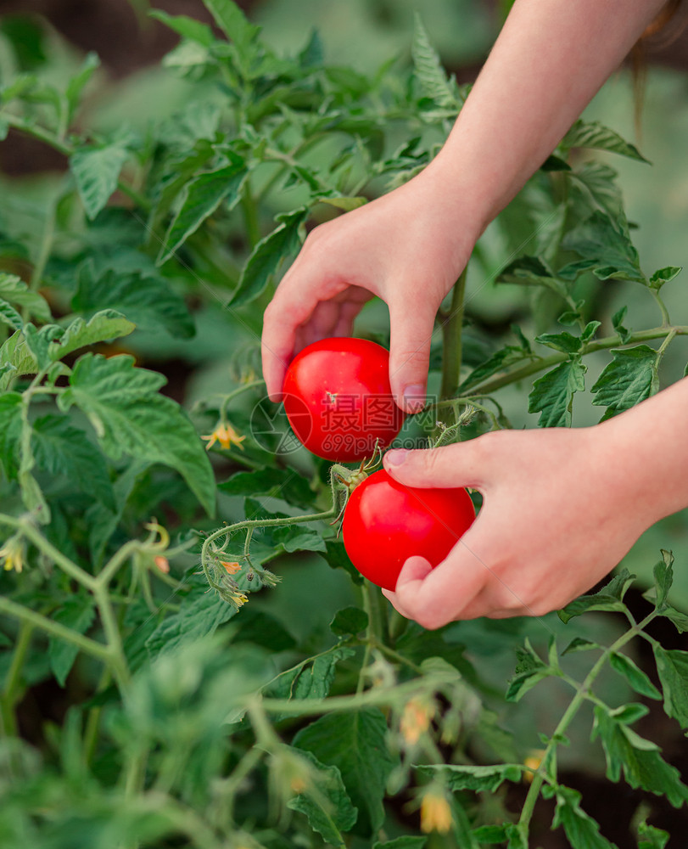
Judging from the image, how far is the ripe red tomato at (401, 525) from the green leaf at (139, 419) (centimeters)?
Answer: It comes to 11.6 cm.
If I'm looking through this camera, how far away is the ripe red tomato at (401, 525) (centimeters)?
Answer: 46.8 cm from the camera.
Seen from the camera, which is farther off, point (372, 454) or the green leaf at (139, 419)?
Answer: Probably point (372, 454).
